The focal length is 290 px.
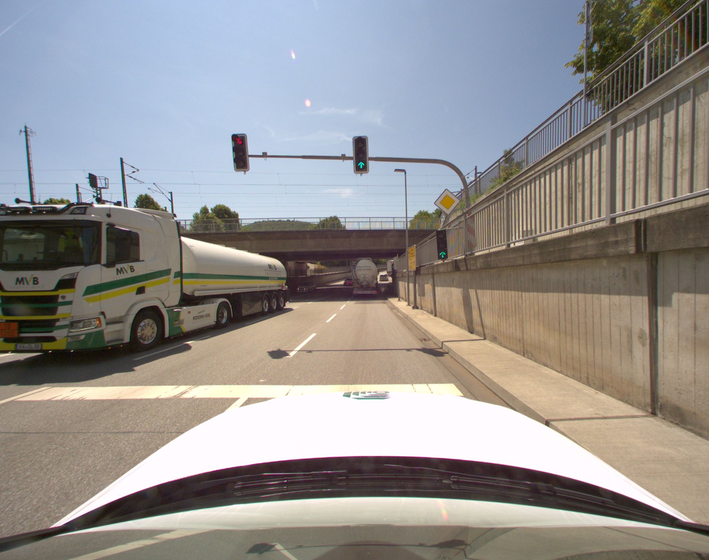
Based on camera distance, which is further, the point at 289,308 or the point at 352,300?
the point at 352,300

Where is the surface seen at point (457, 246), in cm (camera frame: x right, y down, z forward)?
(322, -103, 887)

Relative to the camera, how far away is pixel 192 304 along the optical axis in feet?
29.2

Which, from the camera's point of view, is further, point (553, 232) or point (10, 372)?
point (10, 372)

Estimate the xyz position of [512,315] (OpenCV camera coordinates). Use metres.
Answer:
(3.11, 0.69, 5.50)

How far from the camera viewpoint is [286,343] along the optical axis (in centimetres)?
788

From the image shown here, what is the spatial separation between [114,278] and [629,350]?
353 inches

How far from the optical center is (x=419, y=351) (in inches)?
255

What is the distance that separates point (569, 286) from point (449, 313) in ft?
20.3

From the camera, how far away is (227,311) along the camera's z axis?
1117 centimetres

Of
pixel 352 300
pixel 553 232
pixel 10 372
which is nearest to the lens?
pixel 553 232

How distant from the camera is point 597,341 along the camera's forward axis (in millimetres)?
3445

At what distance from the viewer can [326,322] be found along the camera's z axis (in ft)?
39.7

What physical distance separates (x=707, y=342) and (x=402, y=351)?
4850 mm

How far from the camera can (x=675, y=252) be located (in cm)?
251

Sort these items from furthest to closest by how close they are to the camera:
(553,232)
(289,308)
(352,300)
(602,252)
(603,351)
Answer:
(352,300) → (289,308) → (553,232) → (603,351) → (602,252)

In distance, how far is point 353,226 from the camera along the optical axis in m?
27.6

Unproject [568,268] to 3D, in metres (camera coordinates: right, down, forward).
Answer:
(2.96, -0.16, 3.85)

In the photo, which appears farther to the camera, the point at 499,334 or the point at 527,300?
the point at 499,334

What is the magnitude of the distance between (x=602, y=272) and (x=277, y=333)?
28.2 feet

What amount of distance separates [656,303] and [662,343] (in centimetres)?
38

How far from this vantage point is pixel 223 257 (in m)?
11.3

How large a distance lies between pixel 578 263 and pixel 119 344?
344 inches
